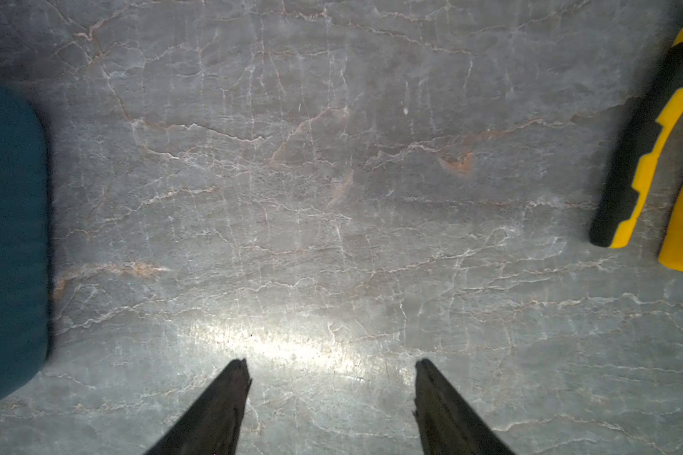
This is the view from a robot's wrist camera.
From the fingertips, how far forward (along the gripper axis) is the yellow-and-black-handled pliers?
0.077 m.

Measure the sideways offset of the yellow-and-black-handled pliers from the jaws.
Right 0.165 m.

